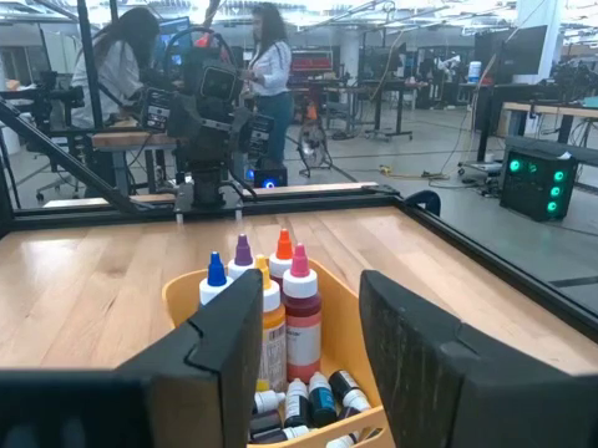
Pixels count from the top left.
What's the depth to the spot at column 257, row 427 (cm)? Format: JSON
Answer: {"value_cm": 27}
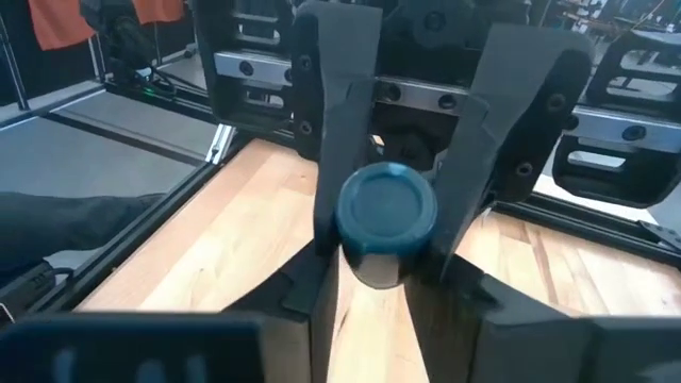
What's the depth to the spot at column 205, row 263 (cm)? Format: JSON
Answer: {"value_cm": 36}
